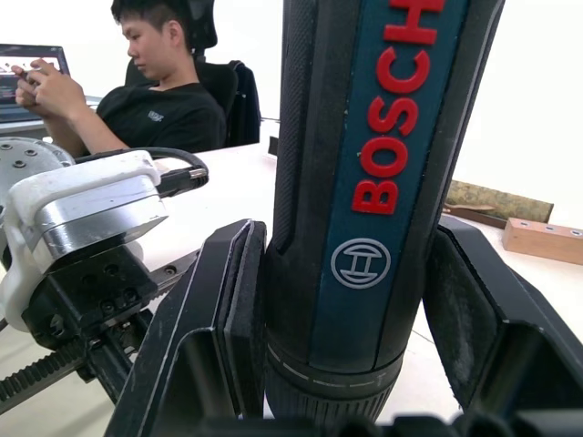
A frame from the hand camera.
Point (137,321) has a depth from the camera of 0.158 m.
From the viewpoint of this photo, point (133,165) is 0.131 m away.
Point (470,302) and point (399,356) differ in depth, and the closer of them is point (470,302).
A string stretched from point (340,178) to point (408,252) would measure 0.021 m.
